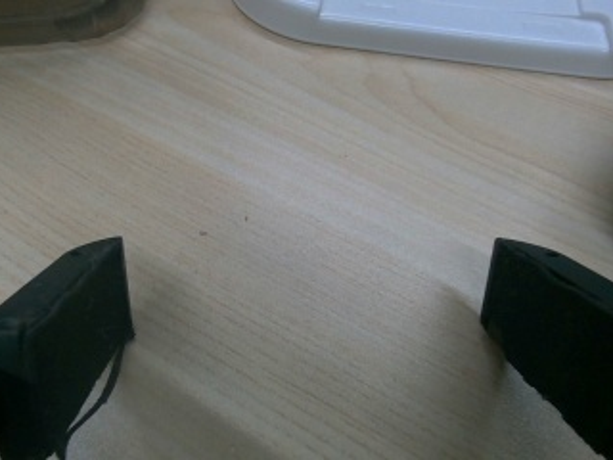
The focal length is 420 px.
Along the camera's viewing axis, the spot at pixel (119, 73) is 13.5 cm out.
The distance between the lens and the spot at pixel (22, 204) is 10.9 cm.
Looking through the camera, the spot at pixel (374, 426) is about 9.1 cm away.
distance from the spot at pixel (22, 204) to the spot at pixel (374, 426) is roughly 10.8 cm
